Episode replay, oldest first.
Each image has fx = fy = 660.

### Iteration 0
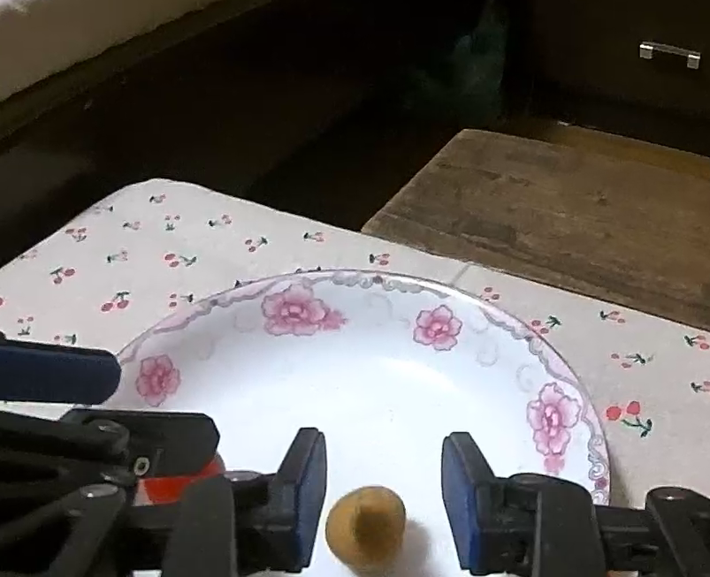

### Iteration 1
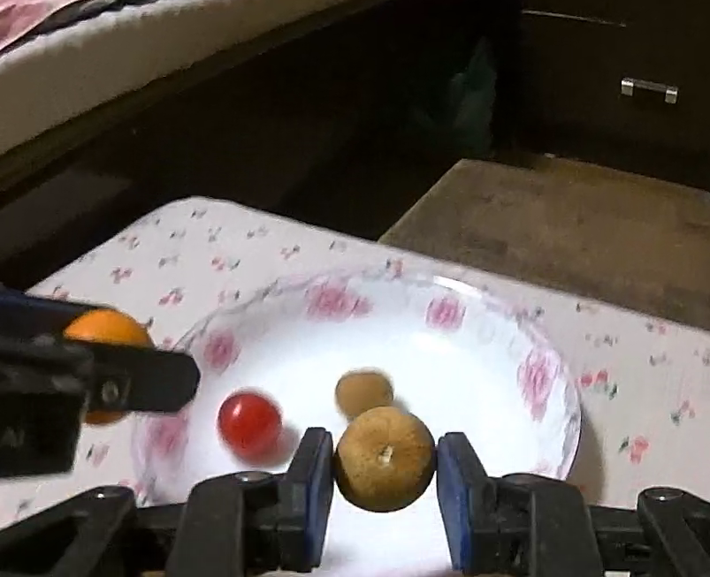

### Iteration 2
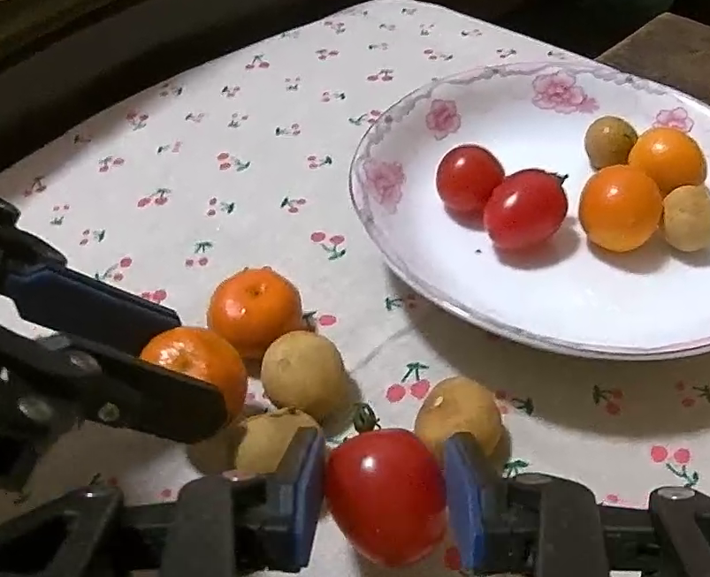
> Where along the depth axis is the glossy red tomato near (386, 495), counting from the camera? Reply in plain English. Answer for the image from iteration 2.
Measured from the camera, the glossy red tomato near (386, 495) is 13.7 centimetres away.
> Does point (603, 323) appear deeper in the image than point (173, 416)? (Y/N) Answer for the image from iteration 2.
Y
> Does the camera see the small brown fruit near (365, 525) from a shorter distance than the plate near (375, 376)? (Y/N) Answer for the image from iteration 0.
Y
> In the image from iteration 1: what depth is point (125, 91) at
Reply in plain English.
The photo places point (125, 91) at a depth of 46.6 centimetres.
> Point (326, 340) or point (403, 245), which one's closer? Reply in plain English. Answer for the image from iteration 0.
The nearer to the camera, of point (403, 245) and point (326, 340), is point (326, 340).
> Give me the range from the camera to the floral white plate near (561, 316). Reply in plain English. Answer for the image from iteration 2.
Measured from the camera, the floral white plate near (561, 316) is 22.5 centimetres away.
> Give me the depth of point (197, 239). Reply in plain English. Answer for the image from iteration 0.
Point (197, 239) sits 35.7 centimetres from the camera.
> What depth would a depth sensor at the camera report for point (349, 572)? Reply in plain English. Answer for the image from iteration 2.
Relative to the camera, point (349, 572) sits at a depth of 17.5 centimetres.
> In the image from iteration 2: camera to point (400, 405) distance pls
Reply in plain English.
The distance between the camera and point (400, 405) comes out to 21.3 centimetres.
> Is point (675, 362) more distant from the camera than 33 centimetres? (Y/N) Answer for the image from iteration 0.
N
